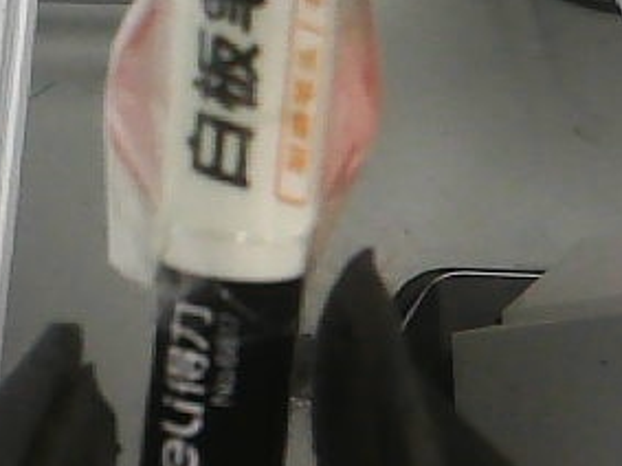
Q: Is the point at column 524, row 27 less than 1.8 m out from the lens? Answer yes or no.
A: Yes.
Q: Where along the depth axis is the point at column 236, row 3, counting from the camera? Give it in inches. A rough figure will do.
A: 4 in or so.
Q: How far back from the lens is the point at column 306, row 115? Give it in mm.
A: I'd estimate 101 mm.
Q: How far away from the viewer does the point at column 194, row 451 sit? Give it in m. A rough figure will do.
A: It's about 0.11 m away.
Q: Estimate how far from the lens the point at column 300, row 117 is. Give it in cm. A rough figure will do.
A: Estimated at 10 cm.
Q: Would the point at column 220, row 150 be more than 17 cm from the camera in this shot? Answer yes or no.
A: No.
